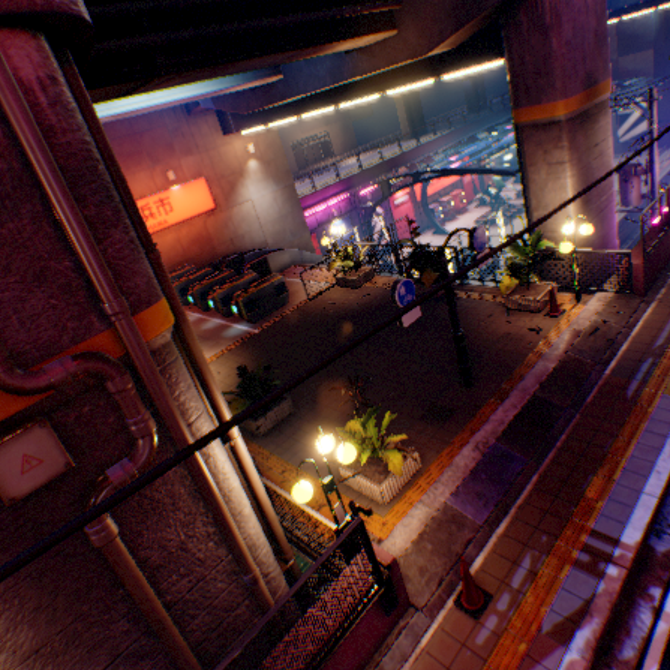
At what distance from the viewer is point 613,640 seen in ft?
20.0

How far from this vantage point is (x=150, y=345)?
5427mm

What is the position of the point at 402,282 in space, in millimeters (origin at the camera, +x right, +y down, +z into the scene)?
(1228, -973, 8557)

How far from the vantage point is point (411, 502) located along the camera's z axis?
8.34m

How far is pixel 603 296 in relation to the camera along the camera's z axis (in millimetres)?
12156

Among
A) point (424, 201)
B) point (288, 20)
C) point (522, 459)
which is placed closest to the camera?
point (522, 459)

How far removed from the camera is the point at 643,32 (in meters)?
40.5

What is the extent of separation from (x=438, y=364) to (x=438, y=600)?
5.71 meters

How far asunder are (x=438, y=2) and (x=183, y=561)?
1314 centimetres

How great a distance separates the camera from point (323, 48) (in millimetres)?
11708

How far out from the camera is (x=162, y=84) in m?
9.88

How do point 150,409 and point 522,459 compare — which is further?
point 522,459

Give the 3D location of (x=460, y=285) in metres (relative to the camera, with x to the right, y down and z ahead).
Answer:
(4.09, -1.65, 15.27)

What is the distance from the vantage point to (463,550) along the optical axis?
7.48 metres

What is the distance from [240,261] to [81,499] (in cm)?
1825

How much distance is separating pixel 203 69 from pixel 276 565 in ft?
30.0

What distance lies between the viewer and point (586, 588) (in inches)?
256

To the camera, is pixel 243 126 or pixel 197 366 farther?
pixel 243 126

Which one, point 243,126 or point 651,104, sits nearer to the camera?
point 651,104

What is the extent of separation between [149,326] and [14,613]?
303cm

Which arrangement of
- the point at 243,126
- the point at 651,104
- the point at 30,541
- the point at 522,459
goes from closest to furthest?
the point at 30,541
the point at 522,459
the point at 651,104
the point at 243,126

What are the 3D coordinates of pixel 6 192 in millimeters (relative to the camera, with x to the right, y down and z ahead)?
(-2910, -1281, 4282)

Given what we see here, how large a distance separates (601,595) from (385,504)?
3.35m
